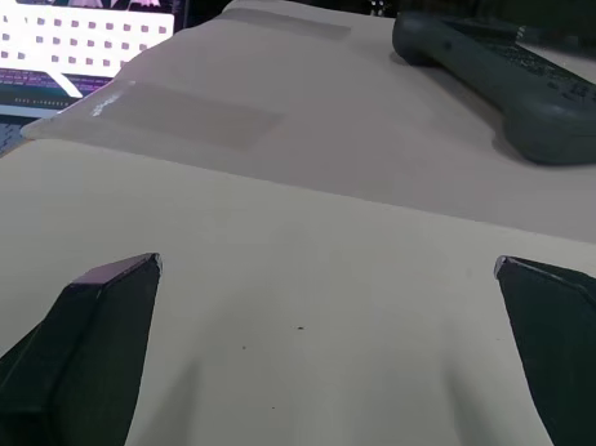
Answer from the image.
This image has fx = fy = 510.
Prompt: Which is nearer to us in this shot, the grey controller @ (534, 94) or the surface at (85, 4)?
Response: the grey controller @ (534, 94)

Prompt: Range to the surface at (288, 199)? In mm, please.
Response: 214 mm

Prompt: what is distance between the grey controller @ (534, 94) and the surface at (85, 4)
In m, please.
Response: 0.534 m

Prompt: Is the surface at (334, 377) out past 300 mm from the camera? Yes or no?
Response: no

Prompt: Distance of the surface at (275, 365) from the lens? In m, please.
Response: 0.139 m

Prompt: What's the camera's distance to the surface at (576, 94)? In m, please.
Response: 0.255 m

